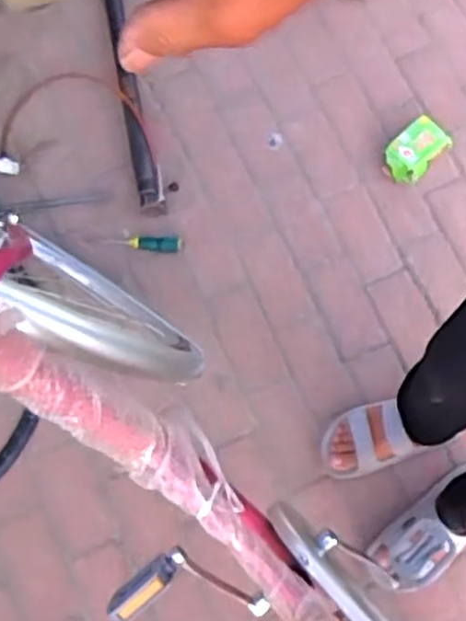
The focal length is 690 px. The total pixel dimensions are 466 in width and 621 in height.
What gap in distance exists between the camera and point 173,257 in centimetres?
130.1

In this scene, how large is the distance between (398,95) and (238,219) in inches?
17.30

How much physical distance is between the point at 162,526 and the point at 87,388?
62.8 centimetres

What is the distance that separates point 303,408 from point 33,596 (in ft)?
1.845

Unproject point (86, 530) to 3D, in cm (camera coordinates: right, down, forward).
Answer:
(-25.6, 38.5, 122.3)

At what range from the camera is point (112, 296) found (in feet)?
3.775

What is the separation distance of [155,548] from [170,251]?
21.11 inches

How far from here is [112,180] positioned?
1370mm

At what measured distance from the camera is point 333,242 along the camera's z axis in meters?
1.342

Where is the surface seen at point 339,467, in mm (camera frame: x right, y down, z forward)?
(187, 276, 1201)

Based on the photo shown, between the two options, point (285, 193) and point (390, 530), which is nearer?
point (390, 530)

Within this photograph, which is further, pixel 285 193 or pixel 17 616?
pixel 285 193

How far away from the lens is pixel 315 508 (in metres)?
1.222

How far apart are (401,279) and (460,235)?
14.6 centimetres

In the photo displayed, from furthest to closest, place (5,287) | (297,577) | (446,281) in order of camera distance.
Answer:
1. (446,281)
2. (297,577)
3. (5,287)

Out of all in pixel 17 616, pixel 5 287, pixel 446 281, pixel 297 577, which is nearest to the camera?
pixel 5 287

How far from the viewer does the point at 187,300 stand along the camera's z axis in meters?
1.285

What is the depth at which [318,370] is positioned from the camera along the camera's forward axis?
4.182 ft

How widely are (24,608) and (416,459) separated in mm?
724

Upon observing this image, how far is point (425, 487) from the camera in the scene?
1225 millimetres

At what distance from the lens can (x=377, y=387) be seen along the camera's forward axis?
1.260m

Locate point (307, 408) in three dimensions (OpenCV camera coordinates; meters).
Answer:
(0.136, 0.179, 1.262)
